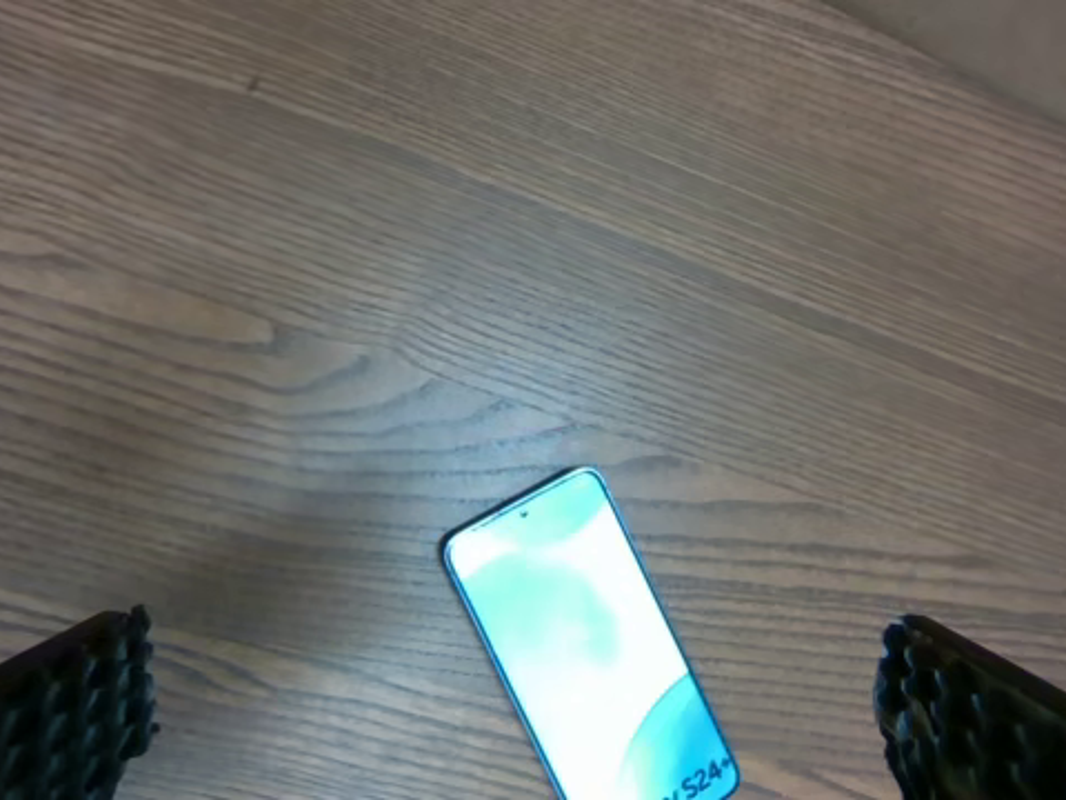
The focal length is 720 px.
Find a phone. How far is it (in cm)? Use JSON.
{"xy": [542, 563], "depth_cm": 29.8}
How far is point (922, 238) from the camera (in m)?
0.375
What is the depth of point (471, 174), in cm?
31.6
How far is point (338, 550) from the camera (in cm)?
28.7
